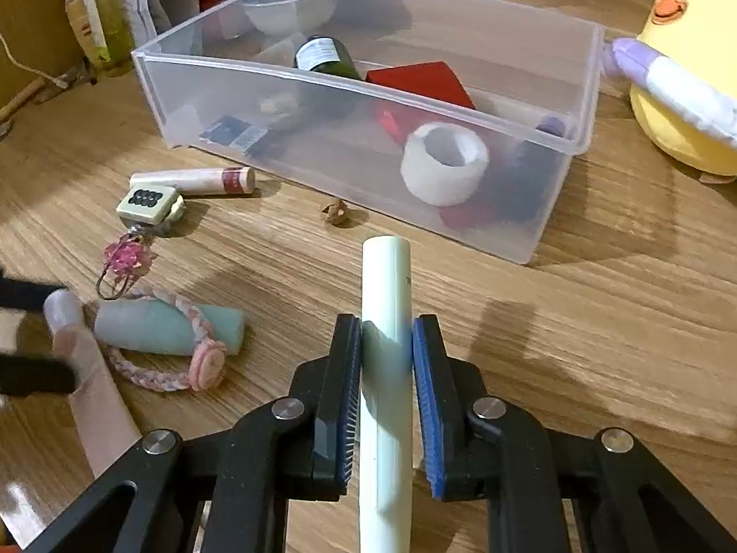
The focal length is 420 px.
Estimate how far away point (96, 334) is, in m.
0.154
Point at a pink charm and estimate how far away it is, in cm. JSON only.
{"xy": [126, 261], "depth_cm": 19.2}
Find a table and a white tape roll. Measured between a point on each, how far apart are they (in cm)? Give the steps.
Table: pixel (626, 318), depth ~ 16.4 cm
White tape roll: pixel (445, 163), depth ~ 16.7 cm
Gap across the image ~ 11.0 cm
Depth gap = 16.7 - 16.4 = 0.3 cm
Distance = sqrt(gap across the image**2 + depth gap**2) = sqrt(11.0**2 + 0.3**2) = 11.0 cm
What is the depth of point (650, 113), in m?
0.214
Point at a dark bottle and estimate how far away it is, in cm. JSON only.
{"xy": [325, 58], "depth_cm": 24.6}
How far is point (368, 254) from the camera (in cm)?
12.9
